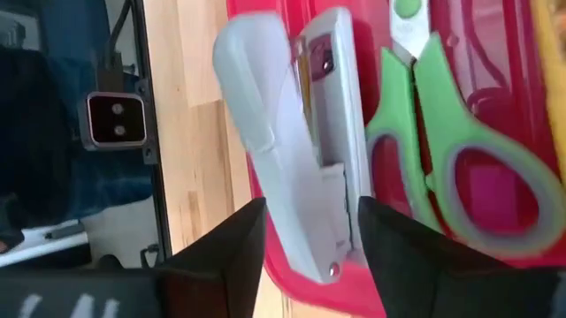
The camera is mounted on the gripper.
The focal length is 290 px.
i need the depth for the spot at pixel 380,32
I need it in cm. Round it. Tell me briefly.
Somewhere near 14 cm.
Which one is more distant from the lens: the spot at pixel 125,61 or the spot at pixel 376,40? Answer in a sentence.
The more distant is the spot at pixel 125,61.
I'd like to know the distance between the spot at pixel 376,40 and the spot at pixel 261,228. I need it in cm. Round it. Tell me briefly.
Roughly 10 cm in a straight line.
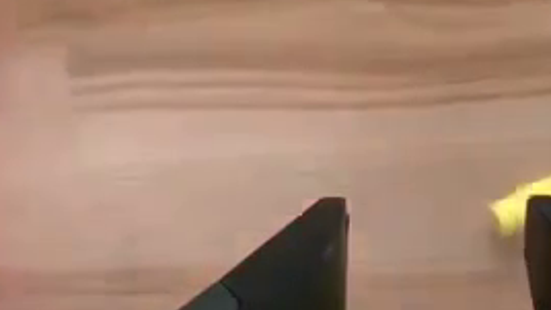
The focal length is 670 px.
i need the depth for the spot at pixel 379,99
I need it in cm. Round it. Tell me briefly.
Somewhere near 20 cm.
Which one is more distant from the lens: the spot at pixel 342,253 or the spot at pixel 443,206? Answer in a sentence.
The more distant is the spot at pixel 443,206.
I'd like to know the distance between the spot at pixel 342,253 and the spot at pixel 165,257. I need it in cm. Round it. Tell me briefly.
Roughly 14 cm in a straight line.
